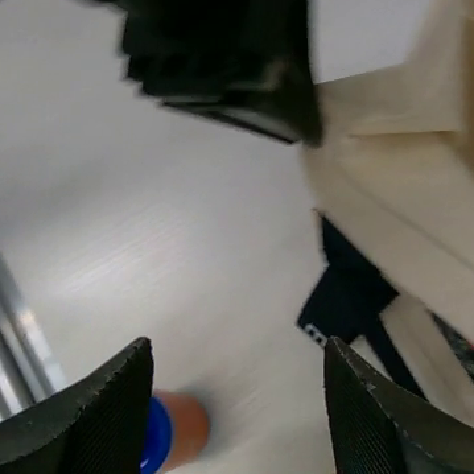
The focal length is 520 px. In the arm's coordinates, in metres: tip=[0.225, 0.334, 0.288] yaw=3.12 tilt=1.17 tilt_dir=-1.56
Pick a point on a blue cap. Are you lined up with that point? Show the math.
Blue cap: at (160, 428)
Spot straight below the gripper: (269, 399)
Gap right in the image ≈ -0.055 m
Gap up in the image ≈ -0.022 m
Image right, in the arm's axes = (cos(yaw), sin(yaw)) = (cos(3.12), sin(3.12)) = (-1.000, 0.022)
Image up, in the arm's axes = (-sin(yaw), cos(yaw)) = (-0.022, -1.000)
Move = gap right × image right + gap up × image up = -0.055 × (-1.000, 0.022) + (-0.022) × (-0.022, -1.000) = (0.055, 0.021) m
Goal = tip + move = (0.225, 0.334) + (0.055, 0.021) = (0.280, 0.355) m
Distance to move = √(0.055² + 0.021²) = 0.059 m
Lined up (within 0.02 m)? 0.059 ≥ 0.02, so no
